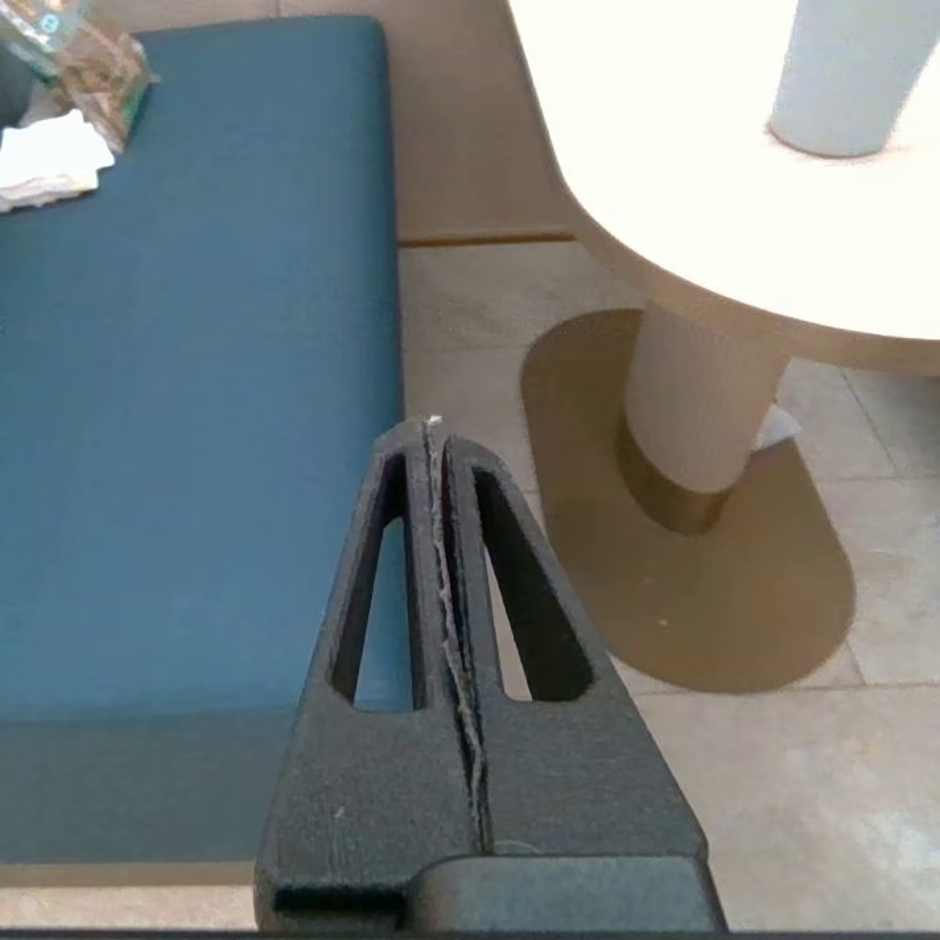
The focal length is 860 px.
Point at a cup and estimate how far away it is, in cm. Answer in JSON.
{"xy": [861, 41], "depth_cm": 40.4}
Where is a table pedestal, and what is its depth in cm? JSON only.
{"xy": [692, 536], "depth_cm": 121.1}
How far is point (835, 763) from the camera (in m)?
1.01
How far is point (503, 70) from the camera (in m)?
1.44
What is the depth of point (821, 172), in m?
0.44
